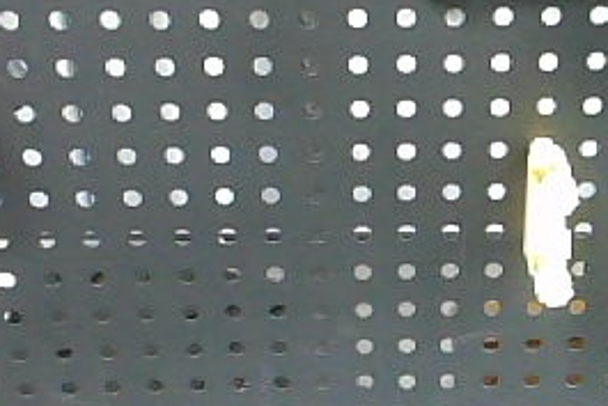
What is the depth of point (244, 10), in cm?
36.3
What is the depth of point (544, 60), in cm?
37.3
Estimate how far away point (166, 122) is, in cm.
37.9
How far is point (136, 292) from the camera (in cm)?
40.7
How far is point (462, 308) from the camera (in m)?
0.416
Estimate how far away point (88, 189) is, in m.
0.386
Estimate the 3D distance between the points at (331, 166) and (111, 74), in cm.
7.9
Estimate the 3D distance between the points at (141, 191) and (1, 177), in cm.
4.7
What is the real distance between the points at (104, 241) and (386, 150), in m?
0.105
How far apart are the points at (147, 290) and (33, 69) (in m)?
0.088
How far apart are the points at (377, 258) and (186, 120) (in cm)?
8.3
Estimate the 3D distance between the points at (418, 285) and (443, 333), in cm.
2.2
